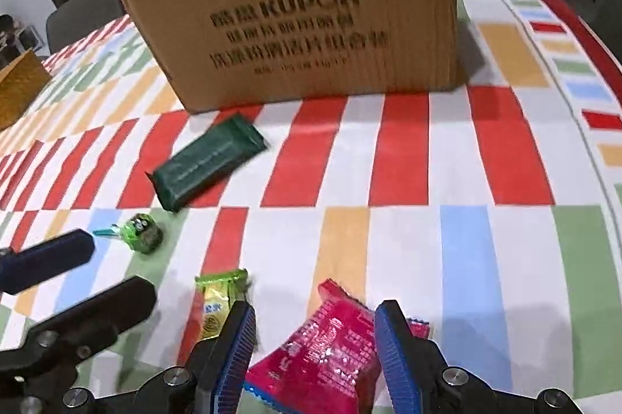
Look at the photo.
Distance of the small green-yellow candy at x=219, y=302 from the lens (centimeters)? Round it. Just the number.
18

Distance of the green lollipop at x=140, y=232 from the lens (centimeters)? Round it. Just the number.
21

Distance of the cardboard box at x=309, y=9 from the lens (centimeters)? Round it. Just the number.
20

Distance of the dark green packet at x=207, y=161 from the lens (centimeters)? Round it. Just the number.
25

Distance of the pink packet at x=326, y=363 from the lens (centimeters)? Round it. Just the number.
14

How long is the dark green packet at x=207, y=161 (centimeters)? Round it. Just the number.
9

